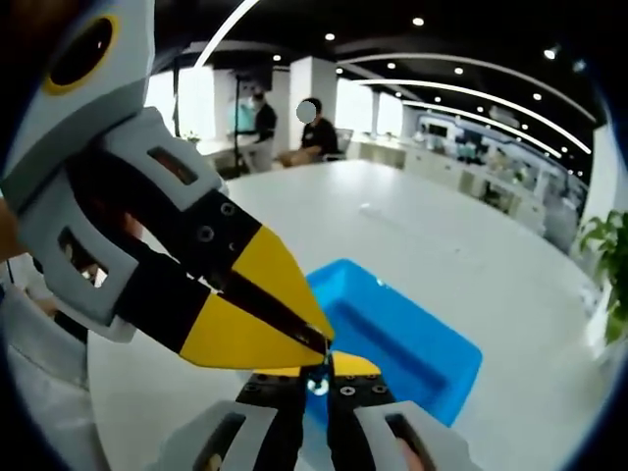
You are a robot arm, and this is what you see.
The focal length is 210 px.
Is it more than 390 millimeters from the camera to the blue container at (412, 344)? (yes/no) No
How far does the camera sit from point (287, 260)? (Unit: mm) 71 millimeters from the camera.
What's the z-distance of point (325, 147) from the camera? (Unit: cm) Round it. Roughly 166 centimeters from the viewpoint.
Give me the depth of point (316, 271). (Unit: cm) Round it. Roughly 20 centimeters from the viewpoint.
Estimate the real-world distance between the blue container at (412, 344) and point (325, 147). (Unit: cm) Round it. Around 179 centimeters.
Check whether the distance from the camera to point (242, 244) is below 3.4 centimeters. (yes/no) No
